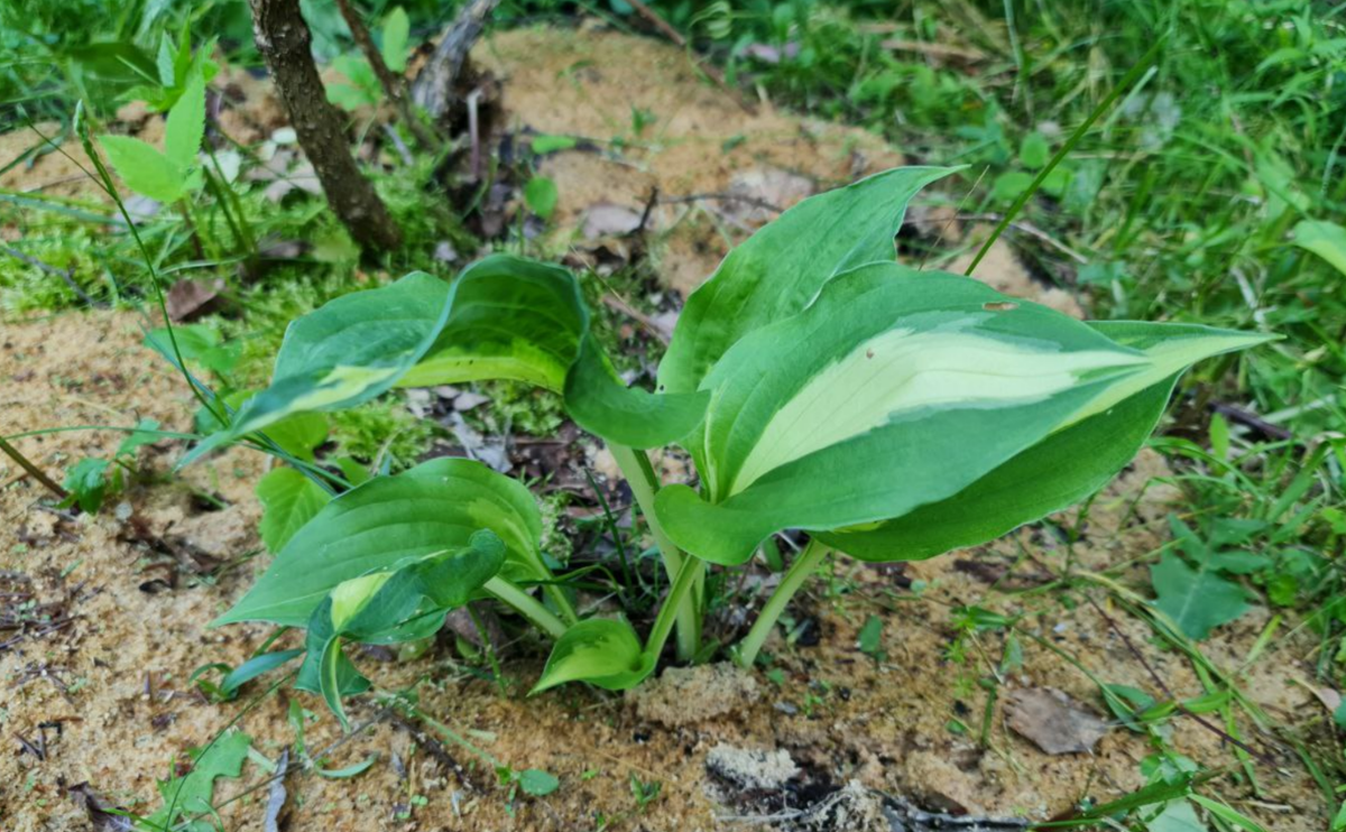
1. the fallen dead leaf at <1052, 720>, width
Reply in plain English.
roughly 1.9 centimeters
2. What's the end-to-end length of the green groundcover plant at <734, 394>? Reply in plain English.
My estimate is 26.5 centimeters.
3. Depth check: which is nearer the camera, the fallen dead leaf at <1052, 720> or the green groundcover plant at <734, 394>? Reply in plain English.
The green groundcover plant sits closer.
